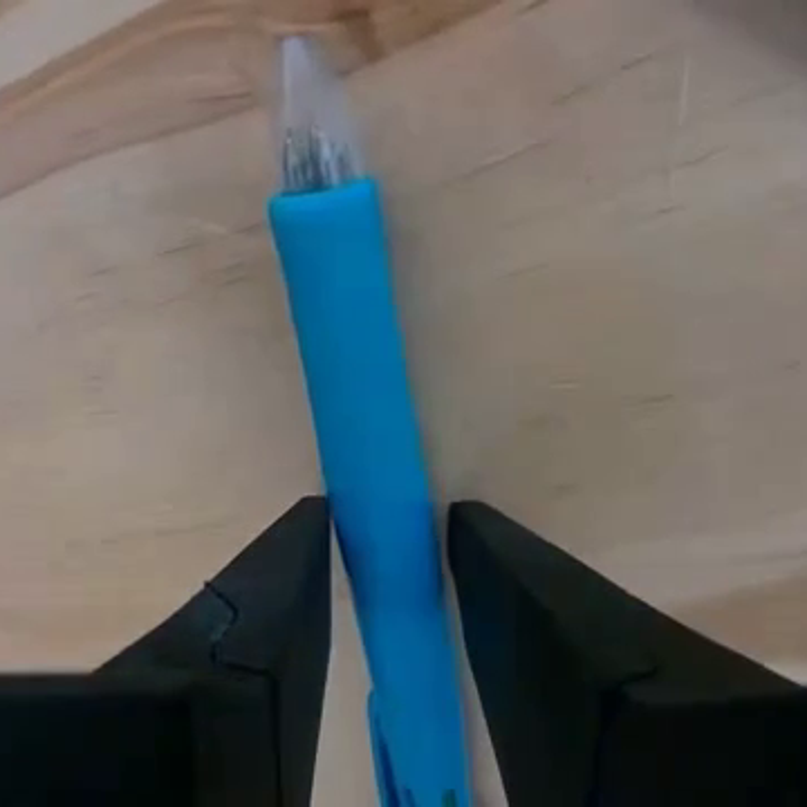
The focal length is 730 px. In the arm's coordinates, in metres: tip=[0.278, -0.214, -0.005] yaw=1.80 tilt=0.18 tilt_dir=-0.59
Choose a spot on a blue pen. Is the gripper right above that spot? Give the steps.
Blue pen: at (364, 469)
Going straight down, the gripper lands at: (406, 536)
Error right in the image ~ -0.005 m
Error up in the image ~ 0.019 m
Image right, in the arm's axes = (cos(yaw), sin(yaw)) = (cos(1.80), sin(1.80)) = (-0.227, 0.974)
Image up, in the arm's axes = (-sin(yaw), cos(yaw)) = (-0.974, -0.227)
Move = error right * image right + error up * image up = -0.005 * (-0.227, 0.974) + 0.019 * (-0.974, -0.227) = (-0.017, -0.009) m
Goal = tip + move = (0.278, -0.214) + (-0.017, -0.009) = (0.261, -0.223) m
Distance to move = sqrt((-0.017)**2 + (-0.009)**2) = 0.019 m
Lined up (within 0.02 m)? 0.019 < 0.02, so yes
